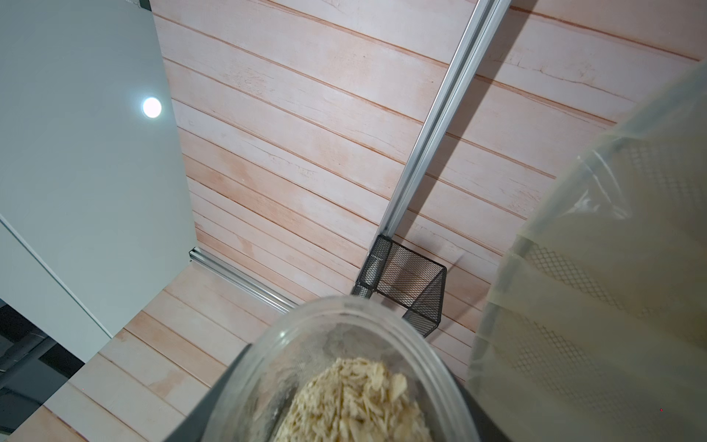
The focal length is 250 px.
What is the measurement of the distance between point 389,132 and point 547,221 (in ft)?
0.884

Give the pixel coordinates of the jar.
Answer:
[344, 344]

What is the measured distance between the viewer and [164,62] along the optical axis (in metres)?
0.518

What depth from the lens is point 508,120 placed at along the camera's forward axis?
0.336m

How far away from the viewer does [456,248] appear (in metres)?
0.454

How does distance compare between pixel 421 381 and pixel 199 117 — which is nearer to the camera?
pixel 421 381

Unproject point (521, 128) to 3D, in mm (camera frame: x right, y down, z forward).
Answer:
(248, -114, 335)

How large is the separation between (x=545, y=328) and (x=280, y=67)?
46.9 centimetres

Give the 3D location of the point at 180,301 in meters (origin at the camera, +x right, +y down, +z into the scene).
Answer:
(-0.482, 0.236, 0.753)

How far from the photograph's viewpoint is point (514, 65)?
30.8cm

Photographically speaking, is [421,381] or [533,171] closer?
[421,381]

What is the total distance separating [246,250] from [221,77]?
440 mm

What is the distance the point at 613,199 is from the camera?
15.6 centimetres

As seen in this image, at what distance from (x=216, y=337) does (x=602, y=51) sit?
0.914 meters

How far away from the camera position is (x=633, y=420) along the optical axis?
143 mm

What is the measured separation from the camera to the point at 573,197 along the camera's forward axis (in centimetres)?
16.9

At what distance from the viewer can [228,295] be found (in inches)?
31.09

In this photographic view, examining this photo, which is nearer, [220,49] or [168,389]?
[220,49]
